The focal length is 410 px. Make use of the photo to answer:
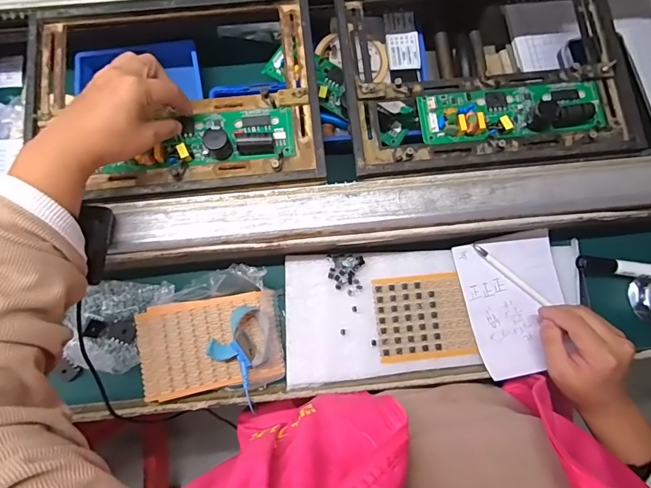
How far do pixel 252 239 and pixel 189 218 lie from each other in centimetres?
6.3

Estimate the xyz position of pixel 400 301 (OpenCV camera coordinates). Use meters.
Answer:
(0.080, 0.060, 0.432)

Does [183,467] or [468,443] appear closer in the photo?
[468,443]

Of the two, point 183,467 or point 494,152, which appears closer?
point 494,152

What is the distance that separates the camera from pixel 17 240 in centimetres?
28.5

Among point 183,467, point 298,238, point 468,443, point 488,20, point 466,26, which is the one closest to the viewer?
point 468,443

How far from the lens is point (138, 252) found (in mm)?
396

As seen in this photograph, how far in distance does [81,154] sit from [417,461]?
34.1cm

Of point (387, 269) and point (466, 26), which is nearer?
point (387, 269)

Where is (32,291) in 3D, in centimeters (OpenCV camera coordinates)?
(-20.2, 3.3, 28.7)

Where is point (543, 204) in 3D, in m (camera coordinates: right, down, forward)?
(0.217, -0.039, 0.403)

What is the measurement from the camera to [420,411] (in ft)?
1.137

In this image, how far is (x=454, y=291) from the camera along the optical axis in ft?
1.433

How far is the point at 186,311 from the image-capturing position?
42.8 centimetres

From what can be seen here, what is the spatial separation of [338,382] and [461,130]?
288mm

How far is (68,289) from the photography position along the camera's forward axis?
1.026 feet

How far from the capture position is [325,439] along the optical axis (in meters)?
0.289

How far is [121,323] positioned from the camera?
0.437 m

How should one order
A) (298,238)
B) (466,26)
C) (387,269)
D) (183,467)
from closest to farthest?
(298,238) < (387,269) < (466,26) < (183,467)

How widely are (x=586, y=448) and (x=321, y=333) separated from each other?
0.242m

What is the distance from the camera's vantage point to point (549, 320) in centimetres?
39.0

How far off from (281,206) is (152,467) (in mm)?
890

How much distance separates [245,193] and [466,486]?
30.5cm
